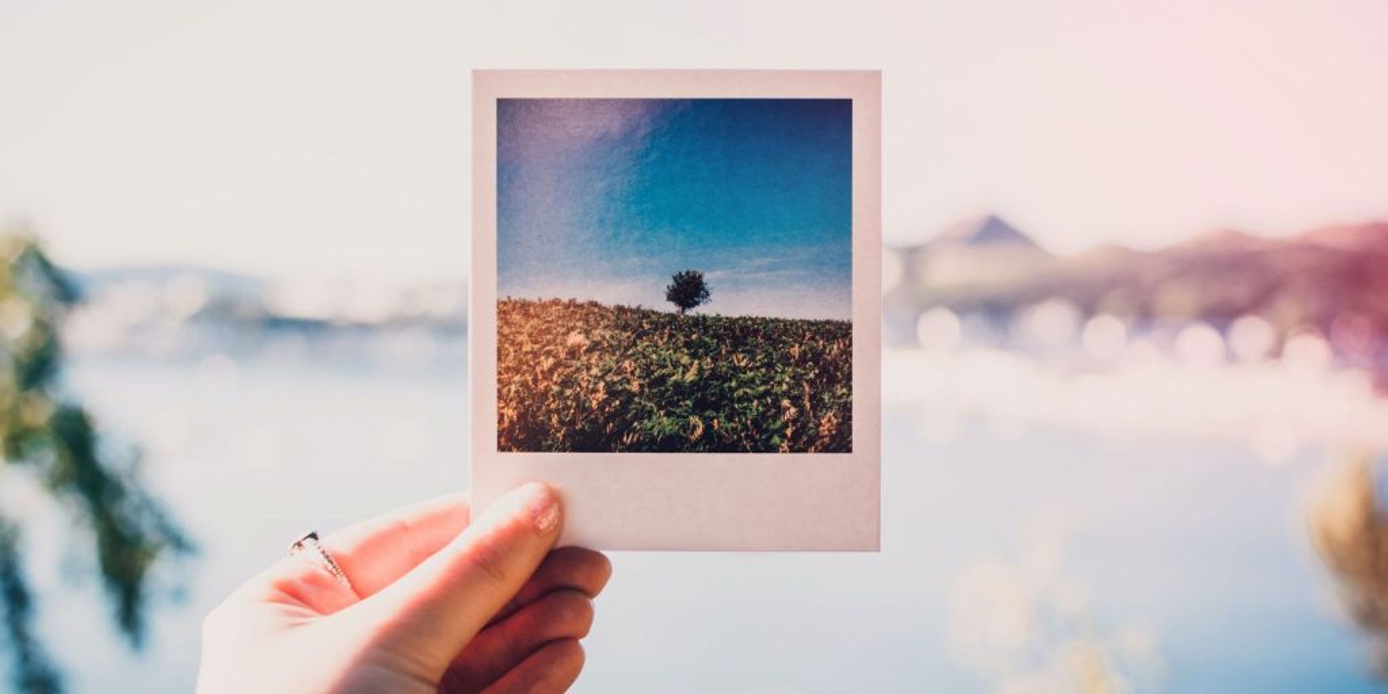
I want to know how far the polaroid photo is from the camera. 29.7 cm
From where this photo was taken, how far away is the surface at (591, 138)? 29.7 cm
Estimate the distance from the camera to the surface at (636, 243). 29.8 cm
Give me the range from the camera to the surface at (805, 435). 29.5 cm
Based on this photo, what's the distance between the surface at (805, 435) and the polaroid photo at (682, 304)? 4.0 cm
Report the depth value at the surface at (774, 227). 29.9 cm
